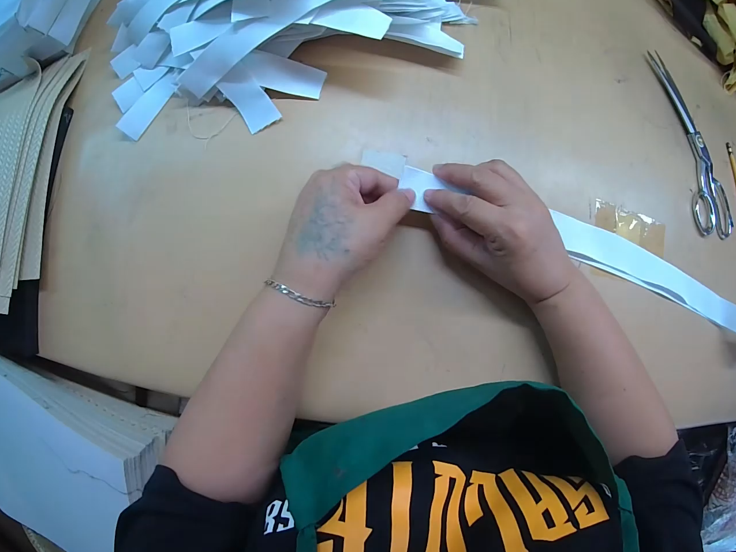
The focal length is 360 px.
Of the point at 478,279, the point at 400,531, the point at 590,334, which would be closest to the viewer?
the point at 400,531

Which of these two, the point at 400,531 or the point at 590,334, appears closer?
the point at 400,531

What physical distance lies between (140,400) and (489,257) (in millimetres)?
443

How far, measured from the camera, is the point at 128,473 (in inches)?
10.26

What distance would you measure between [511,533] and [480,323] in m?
0.167

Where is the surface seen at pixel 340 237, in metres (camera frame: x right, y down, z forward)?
(-0.016, -0.022, 0.202)

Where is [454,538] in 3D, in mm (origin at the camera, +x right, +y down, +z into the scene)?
(52, 153, 163)

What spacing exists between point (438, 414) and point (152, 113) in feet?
1.193

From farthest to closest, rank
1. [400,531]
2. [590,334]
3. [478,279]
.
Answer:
[478,279], [590,334], [400,531]

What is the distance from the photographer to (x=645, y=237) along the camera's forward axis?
279 millimetres

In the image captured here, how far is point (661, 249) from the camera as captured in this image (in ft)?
0.908

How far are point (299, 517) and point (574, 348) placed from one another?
0.214 m

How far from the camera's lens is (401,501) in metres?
0.166

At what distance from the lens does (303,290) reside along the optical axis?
19.9 centimetres

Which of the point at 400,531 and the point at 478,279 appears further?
the point at 478,279

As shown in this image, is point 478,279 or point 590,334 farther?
point 478,279

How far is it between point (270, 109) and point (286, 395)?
0.749 feet

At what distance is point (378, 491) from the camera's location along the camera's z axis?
16.9 cm

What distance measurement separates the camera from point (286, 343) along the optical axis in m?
0.201

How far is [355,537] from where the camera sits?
0.143 meters

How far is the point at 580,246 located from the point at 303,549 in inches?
12.10

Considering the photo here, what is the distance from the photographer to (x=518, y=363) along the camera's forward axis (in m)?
0.273

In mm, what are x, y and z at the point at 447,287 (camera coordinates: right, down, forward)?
(64, 9, 283)
